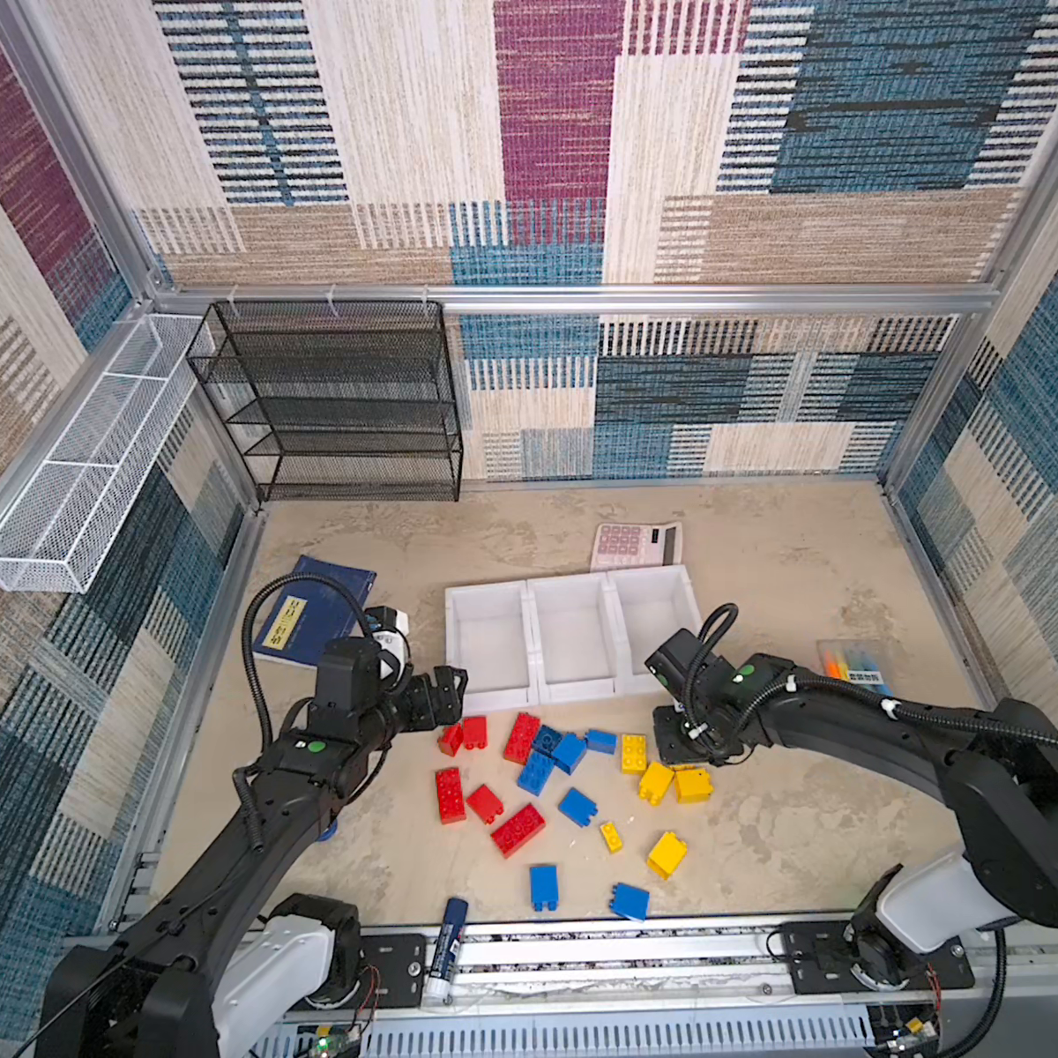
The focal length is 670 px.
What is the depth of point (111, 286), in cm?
89.0
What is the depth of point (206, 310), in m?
0.917
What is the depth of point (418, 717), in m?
0.759
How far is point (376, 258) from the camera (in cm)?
92.6
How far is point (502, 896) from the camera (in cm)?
80.5
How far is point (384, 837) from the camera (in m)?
0.851
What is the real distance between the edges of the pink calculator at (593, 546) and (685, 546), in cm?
15.1
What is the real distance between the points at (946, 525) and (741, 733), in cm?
72.3
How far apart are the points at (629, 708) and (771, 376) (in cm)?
59.3
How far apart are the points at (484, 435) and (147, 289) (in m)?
0.535
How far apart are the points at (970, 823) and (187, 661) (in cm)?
104.2
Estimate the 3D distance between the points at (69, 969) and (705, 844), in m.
0.660
